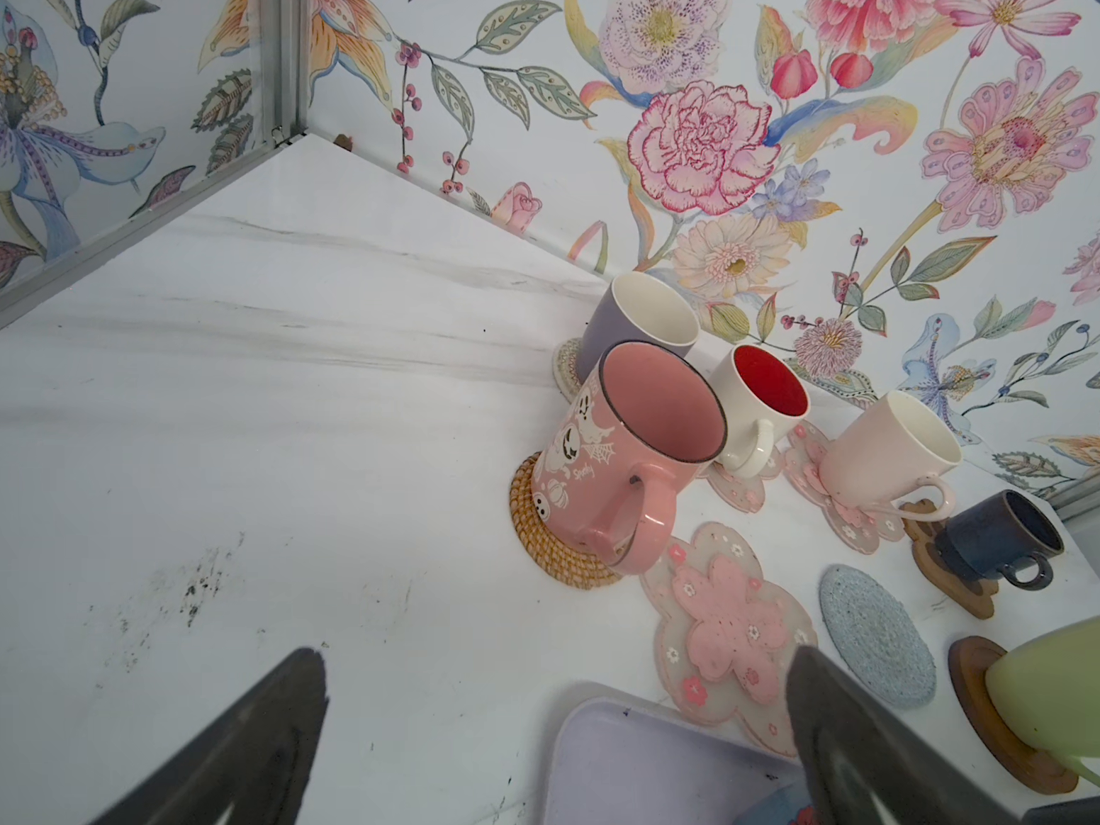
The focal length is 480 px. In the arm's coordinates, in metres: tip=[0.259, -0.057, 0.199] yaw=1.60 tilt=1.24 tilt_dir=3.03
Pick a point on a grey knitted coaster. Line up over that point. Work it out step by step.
Grey knitted coaster: pixel (877, 640)
Spot straight below the gripper: (397, 801)
Gap right in the image ≈ 0.370 m
Gap up in the image ≈ 0.107 m
Image right, in the arm's axes = (cos(yaw), sin(yaw)) = (cos(1.60), sin(1.60)) = (-0.029, 1.000)
Image up, in the arm's axes = (-sin(yaw), cos(yaw)) = (-1.000, -0.029)
Move = gap right × image right + gap up × image up = 0.370 × (-0.029, 1.000) + 0.107 × (-1.000, -0.029) = (-0.118, 0.367) m
Goal = tip + move = (0.259, -0.057) + (-0.118, 0.367) = (0.141, 0.310) m
Length of the move = √((-0.118)² + 0.367²) = 0.386 m
Lined up already (within 0.02 m)? 0.386 ≥ 0.02, so no
